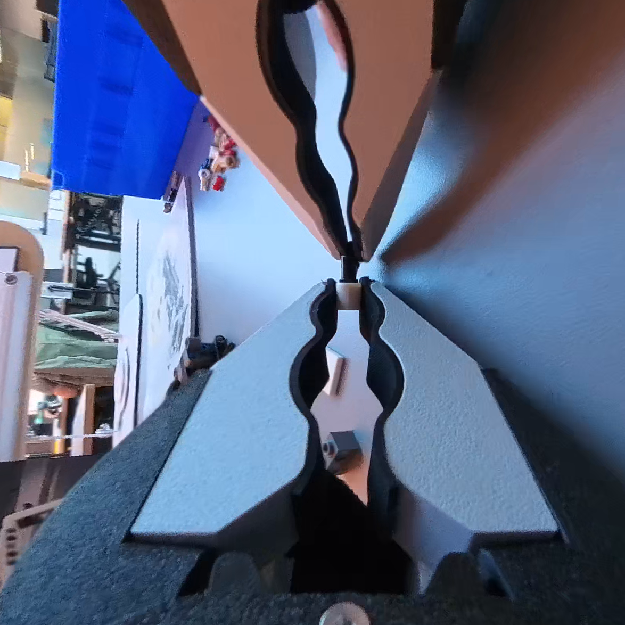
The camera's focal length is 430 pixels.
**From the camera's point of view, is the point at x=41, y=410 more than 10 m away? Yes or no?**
No.

